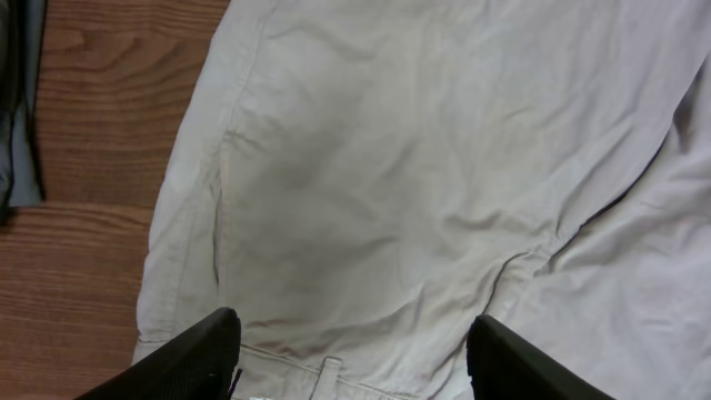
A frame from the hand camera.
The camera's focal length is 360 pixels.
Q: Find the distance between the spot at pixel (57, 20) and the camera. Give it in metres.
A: 0.250
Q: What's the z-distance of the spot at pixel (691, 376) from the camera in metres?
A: 0.297
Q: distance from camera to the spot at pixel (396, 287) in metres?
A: 0.279
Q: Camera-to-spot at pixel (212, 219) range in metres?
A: 0.264
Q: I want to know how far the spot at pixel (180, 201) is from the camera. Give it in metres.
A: 0.265
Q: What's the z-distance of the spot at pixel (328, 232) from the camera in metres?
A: 0.274
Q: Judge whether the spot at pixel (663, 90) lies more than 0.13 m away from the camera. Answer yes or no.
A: yes
